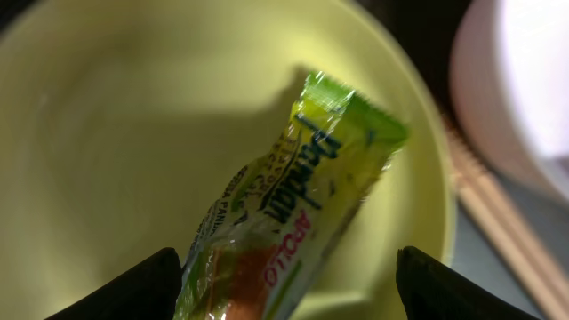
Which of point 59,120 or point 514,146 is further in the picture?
point 59,120

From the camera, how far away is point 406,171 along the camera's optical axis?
0.113m

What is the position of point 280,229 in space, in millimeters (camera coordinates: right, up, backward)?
(-2, -26, -109)

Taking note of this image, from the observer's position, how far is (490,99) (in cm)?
8.7

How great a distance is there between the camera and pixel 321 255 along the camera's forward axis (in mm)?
111

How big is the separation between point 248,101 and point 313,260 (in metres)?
0.070

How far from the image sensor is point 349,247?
0.403 feet

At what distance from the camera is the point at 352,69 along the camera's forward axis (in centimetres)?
11.2

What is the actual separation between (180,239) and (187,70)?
0.073 m

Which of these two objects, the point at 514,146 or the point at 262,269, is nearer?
the point at 514,146

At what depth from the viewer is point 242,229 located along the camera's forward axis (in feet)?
0.359

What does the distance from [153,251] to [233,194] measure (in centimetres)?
4.7

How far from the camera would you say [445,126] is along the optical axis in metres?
0.123

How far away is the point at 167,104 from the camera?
0.124 metres

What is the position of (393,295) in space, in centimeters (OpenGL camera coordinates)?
(4.3, -5.4, -11.5)

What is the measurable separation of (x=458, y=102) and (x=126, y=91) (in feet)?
0.442

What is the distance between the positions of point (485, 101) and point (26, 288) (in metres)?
0.185

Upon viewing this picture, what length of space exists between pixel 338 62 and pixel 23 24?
0.381 feet

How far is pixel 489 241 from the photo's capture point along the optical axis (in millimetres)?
125

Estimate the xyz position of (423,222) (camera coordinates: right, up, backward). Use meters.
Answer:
(0.053, -0.024, -0.111)
